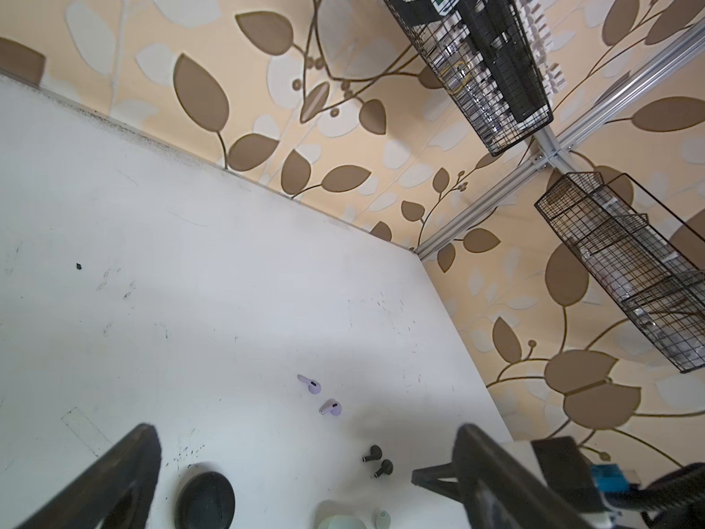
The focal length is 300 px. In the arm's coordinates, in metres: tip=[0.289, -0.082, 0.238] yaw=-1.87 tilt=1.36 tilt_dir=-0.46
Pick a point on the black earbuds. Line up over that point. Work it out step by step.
Black earbuds: at (373, 453)
Where the gripper would land: below the image
Gap right in the image: about 0.274 m
Gap up in the image: about 0.109 m
Image right, in the arm's axes = (cos(yaw), sin(yaw)) = (cos(-1.87), sin(-1.87)) = (-0.295, -0.956)
Image up, in the arm's axes = (-sin(yaw), cos(yaw)) = (0.956, -0.295)
Move = gap right * image right + gap up * image up = 0.274 * (-0.295, -0.956) + 0.109 * (0.956, -0.295) = (0.023, -0.294) m
Target = tip + move = (0.289, -0.082) + (0.023, -0.294) = (0.312, -0.376) m
Length of the move = sqrt(0.023^2 + (-0.294)^2) = 0.295 m
Lined up before moving (within 0.02 m)? 0.295 >= 0.02, so no
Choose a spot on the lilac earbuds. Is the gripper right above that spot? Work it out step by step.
Lilac earbuds: at (331, 408)
Where the gripper would land: below the image
Gap right in the image: about 0.199 m
Gap up in the image: about 0.143 m
Image right, in the arm's axes = (cos(yaw), sin(yaw)) = (cos(-1.87), sin(-1.87)) = (-0.295, -0.956)
Image up, in the arm's axes = (-sin(yaw), cos(yaw)) = (0.956, -0.295)
Move = gap right * image right + gap up * image up = 0.199 * (-0.295, -0.956) + 0.143 * (0.956, -0.295) = (0.078, -0.232) m
Target = tip + move = (0.289, -0.082) + (0.078, -0.232) = (0.367, -0.314) m
Length of the move = sqrt(0.078^2 + (-0.232)^2) = 0.245 m
Lined up (within 0.02 m)? 0.245 >= 0.02, so no
